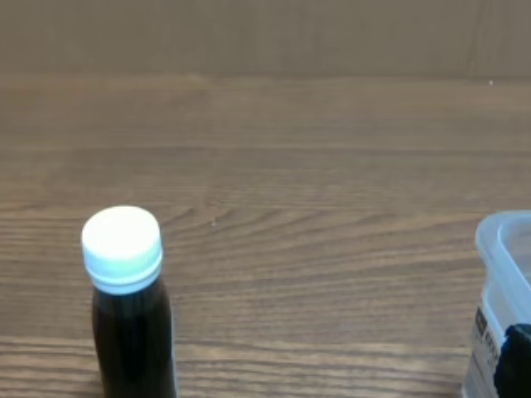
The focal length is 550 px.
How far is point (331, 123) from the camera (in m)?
0.52
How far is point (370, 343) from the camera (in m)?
0.30
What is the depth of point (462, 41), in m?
0.59
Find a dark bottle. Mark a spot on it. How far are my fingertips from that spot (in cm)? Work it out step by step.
Where the fingertips would meet: at (230, 344), depth: about 9.5 cm
Dark bottle: at (120, 239), depth: about 20.3 cm
Ahead = object depth - fingertip depth = 20.3 - 9.5 = 10.8 cm
Right of the fingertips: about -4.2 cm
Down from the fingertips: about -0.1 cm
Straight-line distance = sqrt(ahead^2 + right^2 + down^2) = sqrt(10.8^2 + (-4.2)^2 + (-0.1)^2) = 11.6 cm
